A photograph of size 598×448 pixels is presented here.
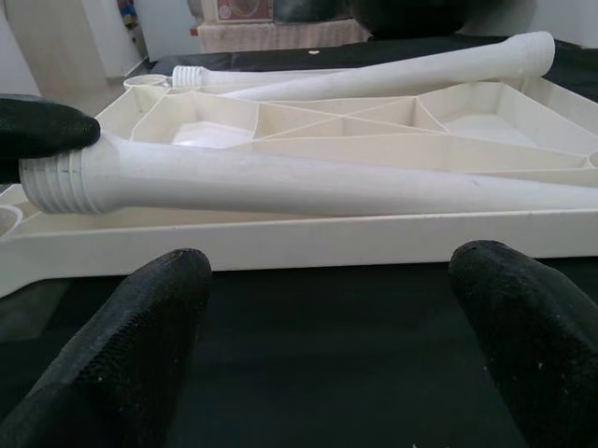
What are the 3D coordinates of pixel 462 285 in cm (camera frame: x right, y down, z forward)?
(3.9, 1.5, 9.2)

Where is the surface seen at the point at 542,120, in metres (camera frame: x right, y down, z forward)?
(0.225, -0.095, 0.352)

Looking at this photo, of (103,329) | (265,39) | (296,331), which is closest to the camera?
(103,329)

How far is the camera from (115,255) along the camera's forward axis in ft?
0.688

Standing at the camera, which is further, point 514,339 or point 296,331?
point 296,331

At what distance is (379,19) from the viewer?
86.0 cm

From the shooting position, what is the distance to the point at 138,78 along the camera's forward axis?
477mm

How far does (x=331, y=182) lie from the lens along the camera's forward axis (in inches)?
8.99

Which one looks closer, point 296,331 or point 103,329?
point 103,329

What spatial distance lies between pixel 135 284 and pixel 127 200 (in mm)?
161

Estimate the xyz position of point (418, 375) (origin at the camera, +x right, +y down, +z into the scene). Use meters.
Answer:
(0.052, 0.070, 0.170)

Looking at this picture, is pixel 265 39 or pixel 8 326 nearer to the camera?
pixel 8 326

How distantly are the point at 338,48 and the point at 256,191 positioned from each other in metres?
0.613

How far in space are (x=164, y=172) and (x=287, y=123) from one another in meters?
0.198

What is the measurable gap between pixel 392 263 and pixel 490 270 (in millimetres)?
143

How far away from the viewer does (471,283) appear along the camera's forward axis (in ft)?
0.289

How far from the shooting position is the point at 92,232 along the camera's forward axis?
20.1 centimetres

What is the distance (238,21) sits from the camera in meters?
1.065

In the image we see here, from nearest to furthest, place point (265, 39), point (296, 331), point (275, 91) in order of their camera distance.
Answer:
point (296, 331), point (275, 91), point (265, 39)

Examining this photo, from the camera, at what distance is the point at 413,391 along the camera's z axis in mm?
164

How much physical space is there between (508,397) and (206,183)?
182mm

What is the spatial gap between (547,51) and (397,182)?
0.322 m

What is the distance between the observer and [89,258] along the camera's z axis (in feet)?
0.697
